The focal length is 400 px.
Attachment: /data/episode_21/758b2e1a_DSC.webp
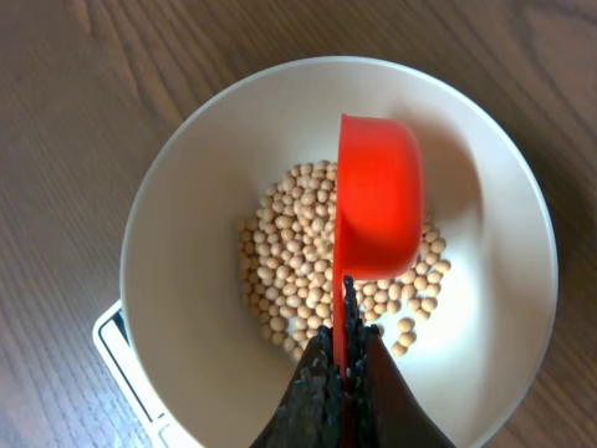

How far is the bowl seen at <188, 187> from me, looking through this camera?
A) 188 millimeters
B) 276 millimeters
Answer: A
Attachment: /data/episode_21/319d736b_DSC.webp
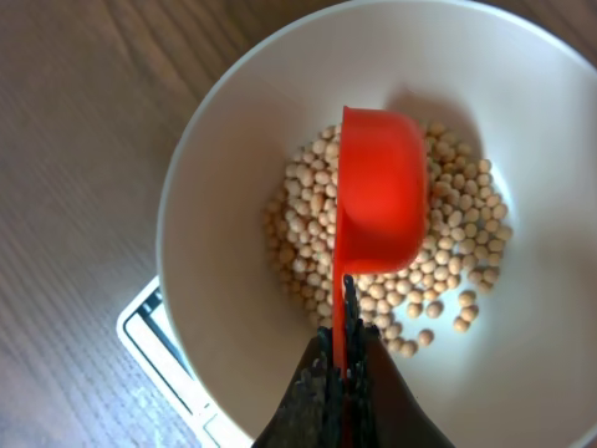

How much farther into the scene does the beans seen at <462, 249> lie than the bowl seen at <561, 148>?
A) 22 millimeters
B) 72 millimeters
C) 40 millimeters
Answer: C
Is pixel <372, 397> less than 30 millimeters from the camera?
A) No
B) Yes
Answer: A
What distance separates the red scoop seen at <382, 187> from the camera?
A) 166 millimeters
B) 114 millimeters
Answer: B
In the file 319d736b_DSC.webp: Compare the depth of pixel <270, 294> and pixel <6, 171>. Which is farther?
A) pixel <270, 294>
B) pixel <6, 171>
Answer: B
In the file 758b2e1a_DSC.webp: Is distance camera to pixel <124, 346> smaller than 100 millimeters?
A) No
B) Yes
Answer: A
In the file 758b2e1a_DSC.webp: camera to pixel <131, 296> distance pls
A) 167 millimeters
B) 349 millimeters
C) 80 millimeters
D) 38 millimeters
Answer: A
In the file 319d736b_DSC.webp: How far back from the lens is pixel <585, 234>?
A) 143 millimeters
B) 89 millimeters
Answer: A
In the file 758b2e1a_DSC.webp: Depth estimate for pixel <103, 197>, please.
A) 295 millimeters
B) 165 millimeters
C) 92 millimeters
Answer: A
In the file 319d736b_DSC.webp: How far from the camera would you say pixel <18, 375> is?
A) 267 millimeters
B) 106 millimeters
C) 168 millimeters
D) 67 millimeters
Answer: A
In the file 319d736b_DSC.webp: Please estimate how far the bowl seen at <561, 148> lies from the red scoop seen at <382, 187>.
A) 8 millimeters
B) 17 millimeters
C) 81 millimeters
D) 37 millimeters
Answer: C
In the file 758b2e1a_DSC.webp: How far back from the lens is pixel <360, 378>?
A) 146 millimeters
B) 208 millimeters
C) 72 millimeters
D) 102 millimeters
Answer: C
